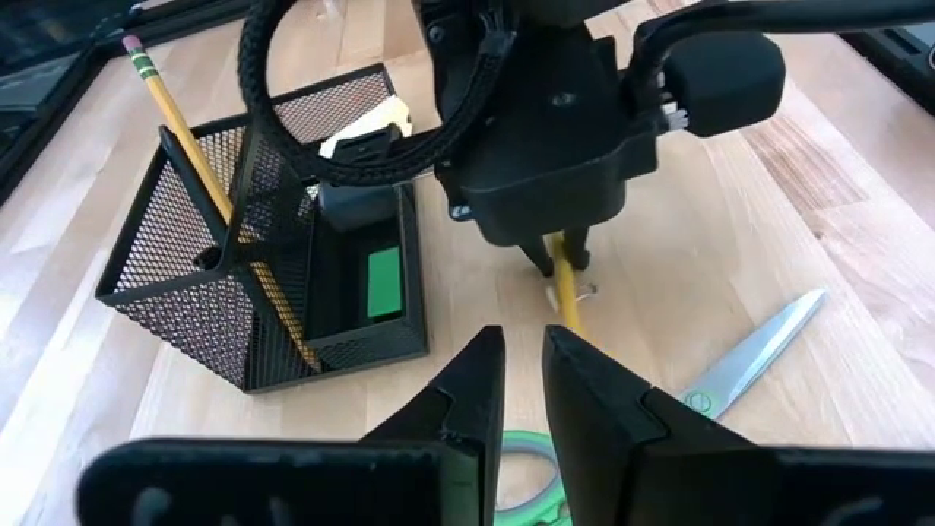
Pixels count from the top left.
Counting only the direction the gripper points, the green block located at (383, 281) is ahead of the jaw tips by 15.0 cm.
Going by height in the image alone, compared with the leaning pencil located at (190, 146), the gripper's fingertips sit lower.
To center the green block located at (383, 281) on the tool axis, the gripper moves 6.0 cm left and 4.2 cm down.
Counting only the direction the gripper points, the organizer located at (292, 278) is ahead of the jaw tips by 11.7 cm.
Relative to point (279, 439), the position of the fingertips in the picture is higher.
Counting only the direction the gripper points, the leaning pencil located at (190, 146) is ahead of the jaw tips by 13.5 cm.
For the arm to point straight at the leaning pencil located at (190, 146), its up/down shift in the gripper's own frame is 3.3 cm up.
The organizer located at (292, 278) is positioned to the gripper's left.
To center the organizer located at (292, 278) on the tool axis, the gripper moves 9.8 cm left and 2.7 cm down.
